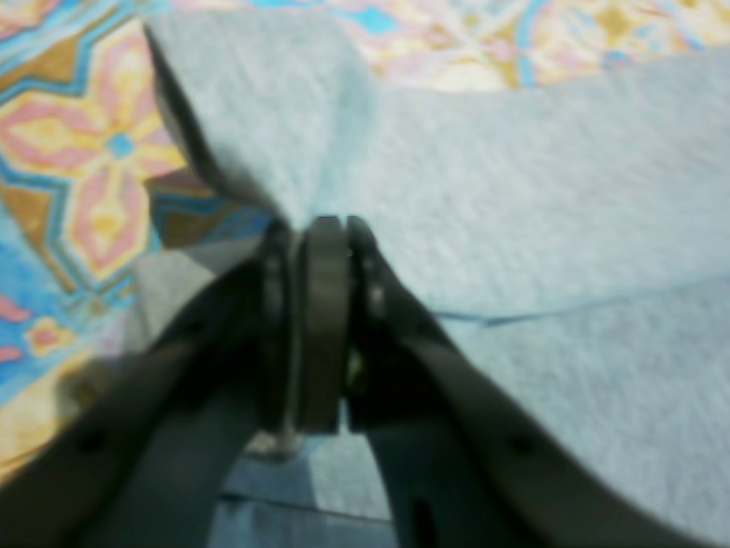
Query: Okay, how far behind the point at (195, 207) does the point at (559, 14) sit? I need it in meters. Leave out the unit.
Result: 0.047
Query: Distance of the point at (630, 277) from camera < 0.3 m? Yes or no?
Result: Yes.
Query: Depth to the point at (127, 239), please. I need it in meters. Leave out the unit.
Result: 0.166
